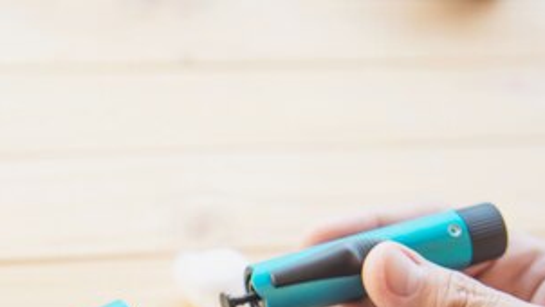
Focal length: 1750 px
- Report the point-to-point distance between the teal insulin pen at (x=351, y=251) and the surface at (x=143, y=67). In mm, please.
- approximately 218 millimetres
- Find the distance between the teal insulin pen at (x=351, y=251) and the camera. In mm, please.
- approximately 597 millimetres
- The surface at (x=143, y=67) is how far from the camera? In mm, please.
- approximately 783 millimetres
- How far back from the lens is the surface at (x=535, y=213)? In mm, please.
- approximately 756 millimetres
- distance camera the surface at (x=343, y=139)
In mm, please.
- approximately 773 millimetres
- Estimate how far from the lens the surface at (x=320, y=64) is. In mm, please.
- approximately 806 millimetres
